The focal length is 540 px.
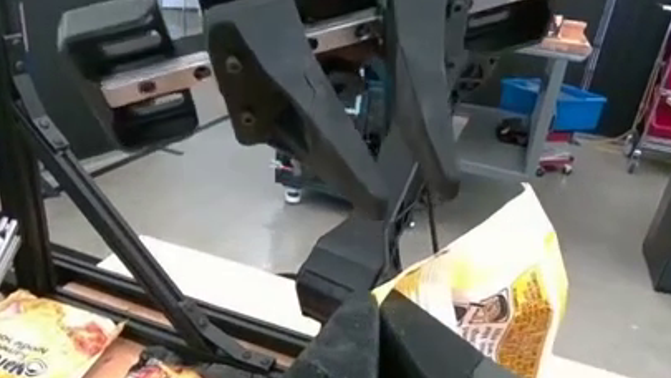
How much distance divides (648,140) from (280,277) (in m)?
3.703

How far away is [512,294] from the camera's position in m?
0.114

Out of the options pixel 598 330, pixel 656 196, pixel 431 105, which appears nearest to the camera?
pixel 431 105

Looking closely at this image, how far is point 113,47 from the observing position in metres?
0.177

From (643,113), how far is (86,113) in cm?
363.9

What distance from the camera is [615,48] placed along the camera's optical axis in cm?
385.4

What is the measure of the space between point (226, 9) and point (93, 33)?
0.043m

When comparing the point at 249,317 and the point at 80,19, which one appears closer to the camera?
the point at 80,19

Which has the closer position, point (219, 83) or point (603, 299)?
point (219, 83)

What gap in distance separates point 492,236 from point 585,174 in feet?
13.222

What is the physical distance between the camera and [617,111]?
3978mm

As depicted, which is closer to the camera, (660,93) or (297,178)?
(297,178)

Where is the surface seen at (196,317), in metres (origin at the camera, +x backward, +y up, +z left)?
(-0.514, -0.126, 0.137)

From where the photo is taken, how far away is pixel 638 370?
73.88 inches

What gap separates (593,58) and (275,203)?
261.2 centimetres

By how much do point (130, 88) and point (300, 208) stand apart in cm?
259.7

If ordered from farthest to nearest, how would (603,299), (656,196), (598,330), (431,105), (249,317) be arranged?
(656,196) > (603,299) > (598,330) > (249,317) > (431,105)

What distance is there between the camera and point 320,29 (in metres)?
0.191

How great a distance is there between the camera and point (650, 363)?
1.922 m

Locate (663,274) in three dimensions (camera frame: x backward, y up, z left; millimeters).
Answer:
(-2394, -382, -1459)

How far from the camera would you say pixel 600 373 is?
57.6 centimetres

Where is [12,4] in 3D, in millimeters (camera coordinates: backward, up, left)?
(-470, 164, 288)

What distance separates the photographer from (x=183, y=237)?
2375 millimetres
